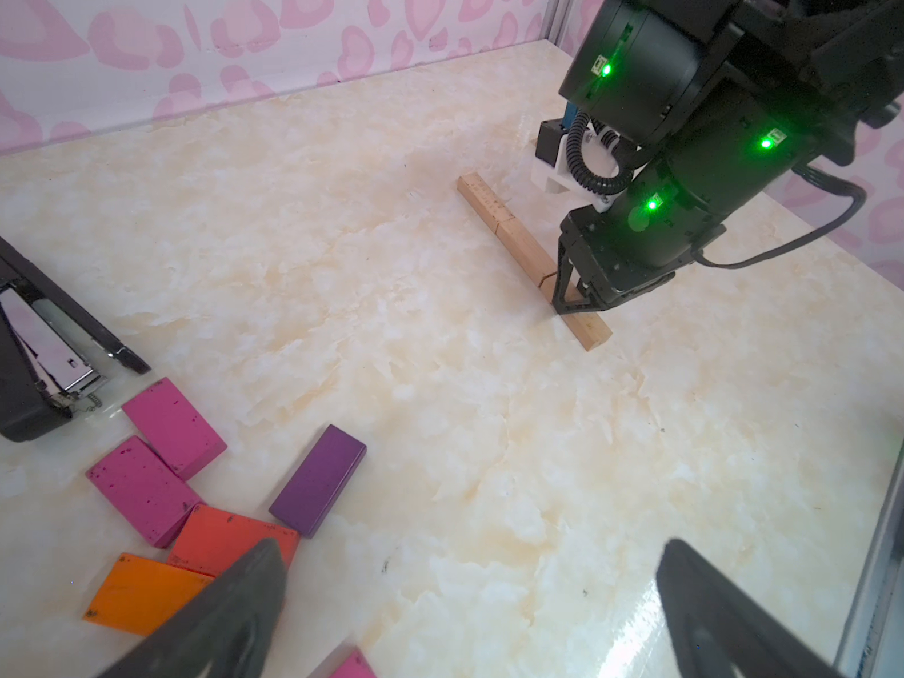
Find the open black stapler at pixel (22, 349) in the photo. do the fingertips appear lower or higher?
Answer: lower
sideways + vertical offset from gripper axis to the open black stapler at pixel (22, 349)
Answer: 28.1 cm to the left; 2.5 cm down
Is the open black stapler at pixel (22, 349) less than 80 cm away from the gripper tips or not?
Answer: yes
